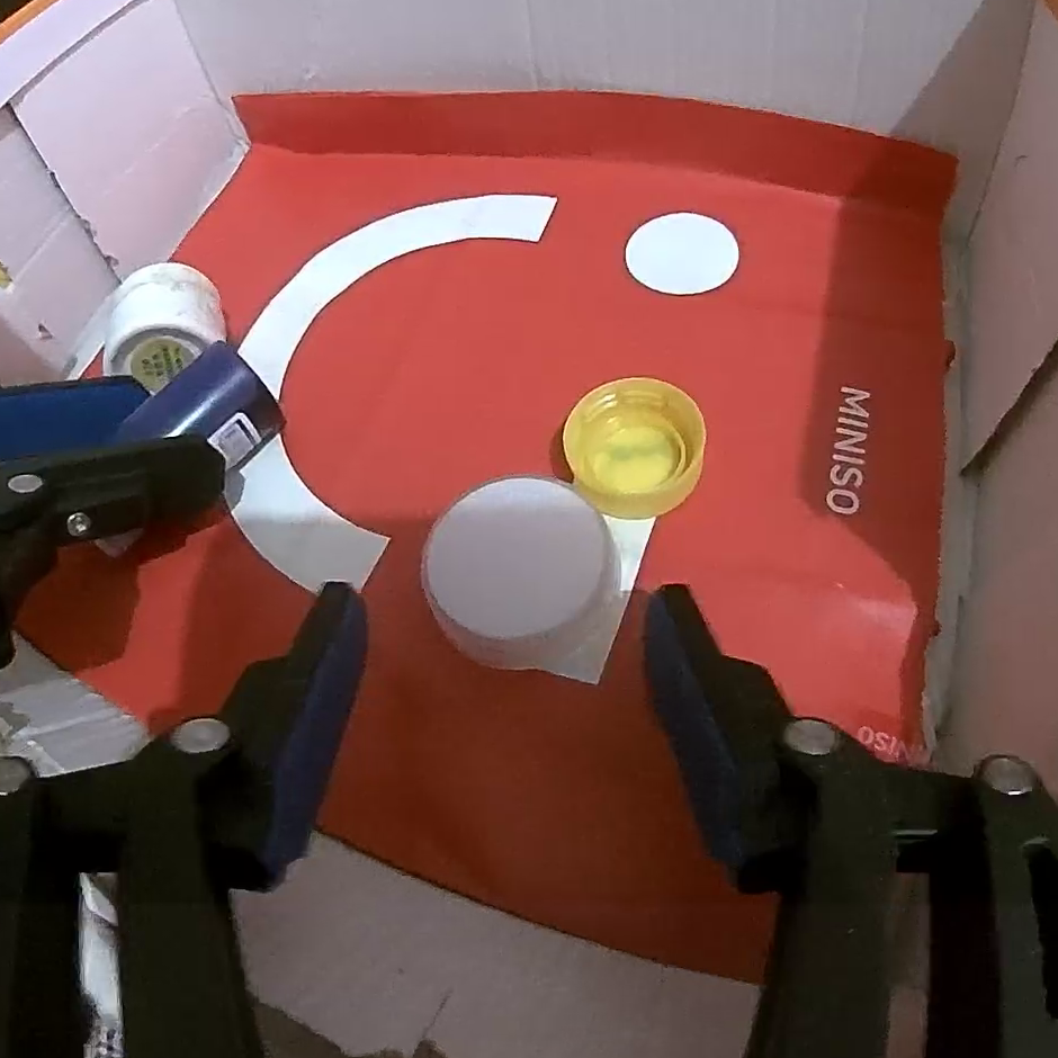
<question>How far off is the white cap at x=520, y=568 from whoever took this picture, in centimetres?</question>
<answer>13.6 centimetres.</answer>
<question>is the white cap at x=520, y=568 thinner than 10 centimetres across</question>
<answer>Yes.</answer>
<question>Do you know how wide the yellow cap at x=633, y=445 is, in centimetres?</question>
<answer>3.1 centimetres.</answer>
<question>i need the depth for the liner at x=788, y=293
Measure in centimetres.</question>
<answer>16.9 centimetres.</answer>
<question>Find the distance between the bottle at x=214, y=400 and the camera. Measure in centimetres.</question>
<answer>15.7 centimetres.</answer>
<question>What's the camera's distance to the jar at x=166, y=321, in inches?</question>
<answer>6.6 inches.</answer>
